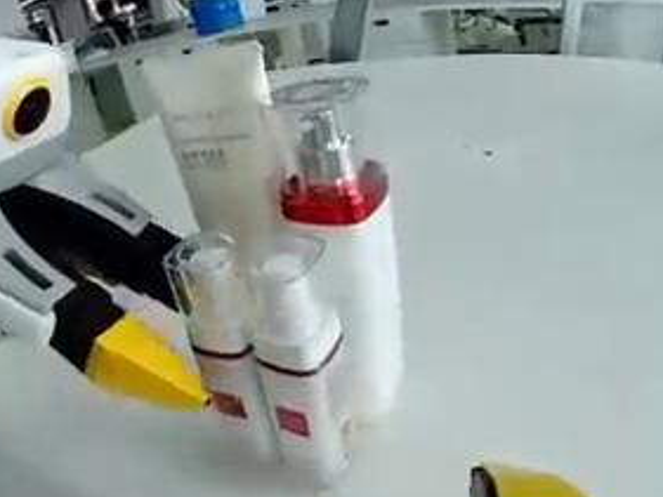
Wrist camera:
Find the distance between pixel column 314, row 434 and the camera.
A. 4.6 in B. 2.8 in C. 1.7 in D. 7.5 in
D.
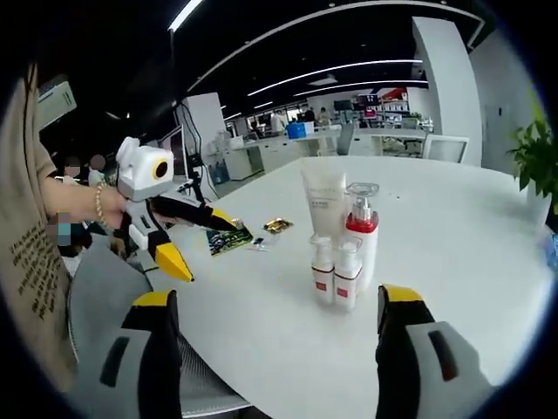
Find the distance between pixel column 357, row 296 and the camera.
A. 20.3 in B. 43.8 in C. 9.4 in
C.
